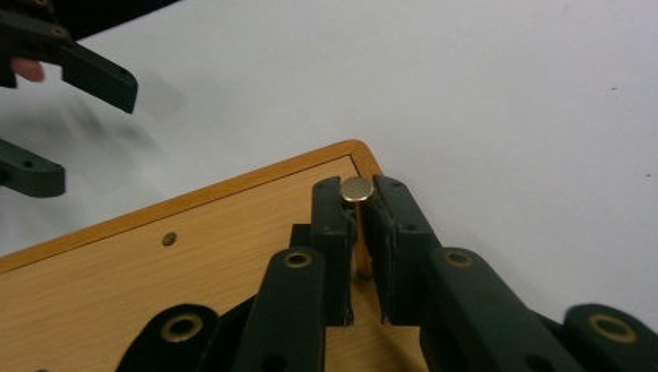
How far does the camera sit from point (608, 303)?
4.9 inches
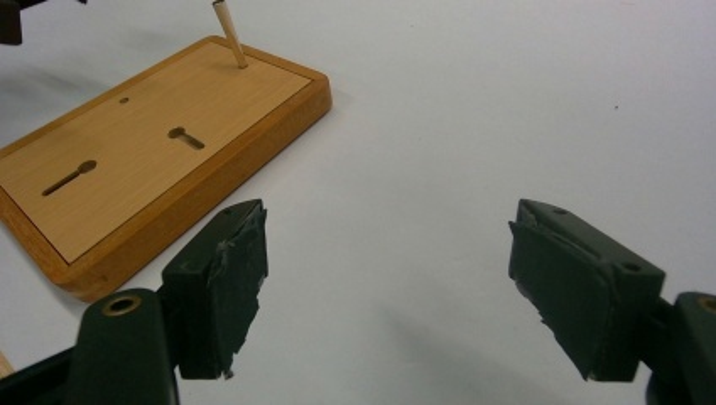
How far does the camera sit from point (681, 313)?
2.4 inches
